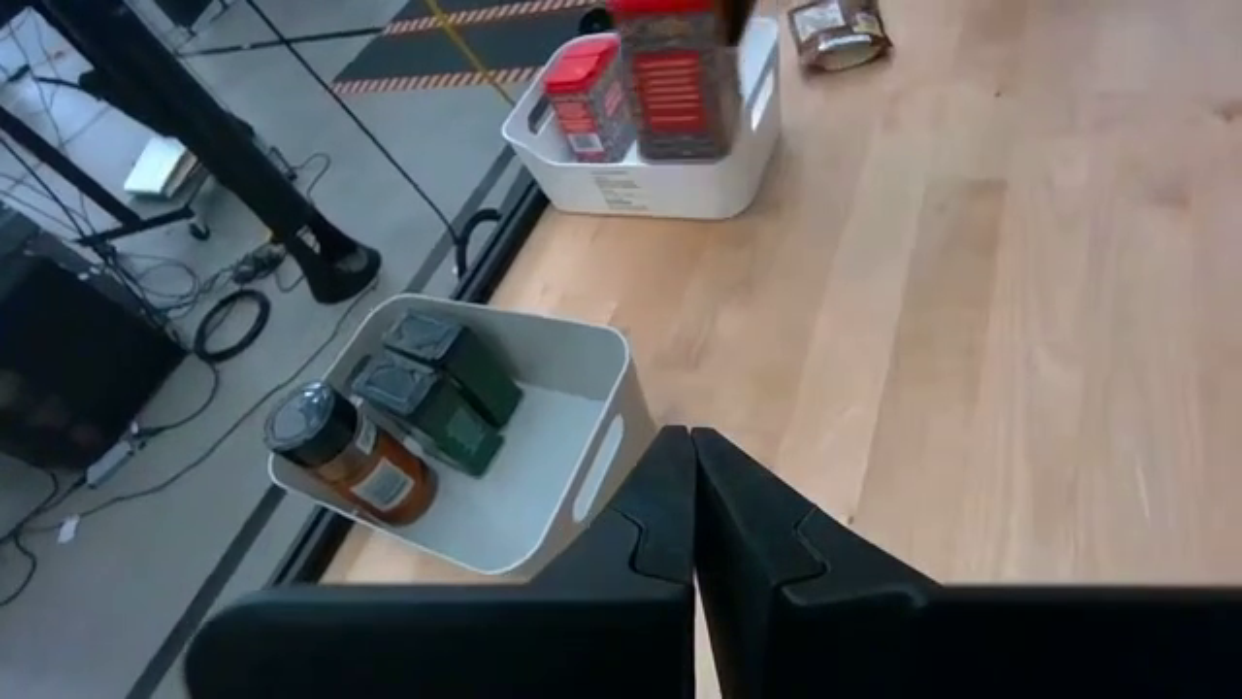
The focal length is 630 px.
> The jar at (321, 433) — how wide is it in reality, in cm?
4.0 cm.
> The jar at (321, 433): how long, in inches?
4.2 in.
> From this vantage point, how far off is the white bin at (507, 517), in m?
0.379 m.
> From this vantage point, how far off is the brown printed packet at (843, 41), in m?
0.527 m.
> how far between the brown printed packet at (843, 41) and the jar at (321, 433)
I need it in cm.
50.1 cm.
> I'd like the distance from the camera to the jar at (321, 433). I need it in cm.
32.5 cm.
